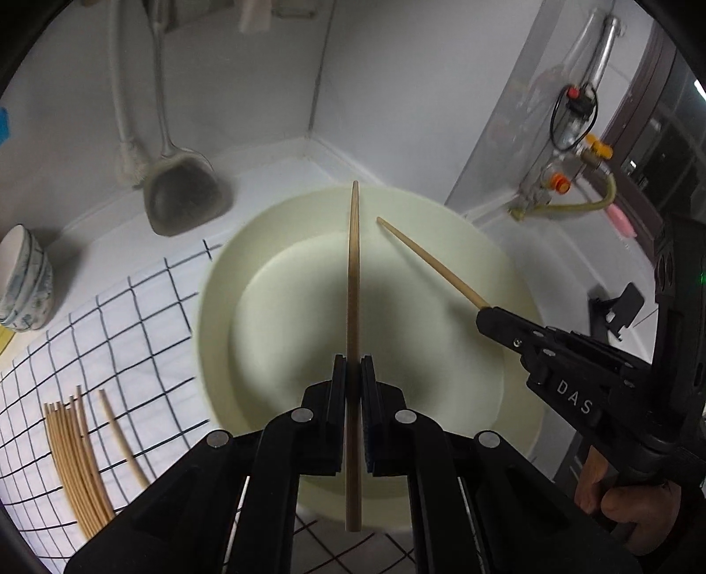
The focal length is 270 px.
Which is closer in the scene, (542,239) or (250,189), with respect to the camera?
(250,189)

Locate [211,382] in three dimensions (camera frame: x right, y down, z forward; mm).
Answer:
(-85, 52, 141)

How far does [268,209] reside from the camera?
0.211 meters

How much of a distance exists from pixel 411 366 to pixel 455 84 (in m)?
0.271

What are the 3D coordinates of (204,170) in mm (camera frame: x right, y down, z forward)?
(-165, -139, 245)

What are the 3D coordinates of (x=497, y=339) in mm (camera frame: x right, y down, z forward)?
(92, 28, 152)

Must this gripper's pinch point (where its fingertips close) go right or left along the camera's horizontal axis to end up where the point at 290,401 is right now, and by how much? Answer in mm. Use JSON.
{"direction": "left", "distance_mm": 47}

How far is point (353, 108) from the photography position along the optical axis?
302mm

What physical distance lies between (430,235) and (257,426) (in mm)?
254

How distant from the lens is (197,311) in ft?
0.497

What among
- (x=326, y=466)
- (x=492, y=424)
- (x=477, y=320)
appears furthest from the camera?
(x=492, y=424)

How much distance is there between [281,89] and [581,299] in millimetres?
629

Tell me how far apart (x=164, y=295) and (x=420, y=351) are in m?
0.253

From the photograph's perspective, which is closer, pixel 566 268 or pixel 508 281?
pixel 508 281

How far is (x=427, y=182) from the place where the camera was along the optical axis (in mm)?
278

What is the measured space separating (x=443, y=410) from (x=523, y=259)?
0.322 metres

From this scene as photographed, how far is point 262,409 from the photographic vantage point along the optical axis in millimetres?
181

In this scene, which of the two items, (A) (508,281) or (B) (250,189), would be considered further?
(B) (250,189)

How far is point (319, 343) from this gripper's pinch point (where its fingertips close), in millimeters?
93

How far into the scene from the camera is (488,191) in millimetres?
342

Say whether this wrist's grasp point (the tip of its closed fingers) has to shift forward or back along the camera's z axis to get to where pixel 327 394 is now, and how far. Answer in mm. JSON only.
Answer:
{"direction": "back", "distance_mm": 39}

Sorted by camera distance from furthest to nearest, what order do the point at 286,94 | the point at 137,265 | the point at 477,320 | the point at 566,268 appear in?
1. the point at 566,268
2. the point at 286,94
3. the point at 137,265
4. the point at 477,320

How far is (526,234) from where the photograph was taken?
1.432 feet

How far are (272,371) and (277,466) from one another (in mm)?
153

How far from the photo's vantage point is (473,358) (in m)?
0.240

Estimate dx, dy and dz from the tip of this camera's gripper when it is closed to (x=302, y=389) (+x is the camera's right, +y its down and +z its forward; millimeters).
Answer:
(-38, 37, 66)

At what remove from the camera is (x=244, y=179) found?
351 mm
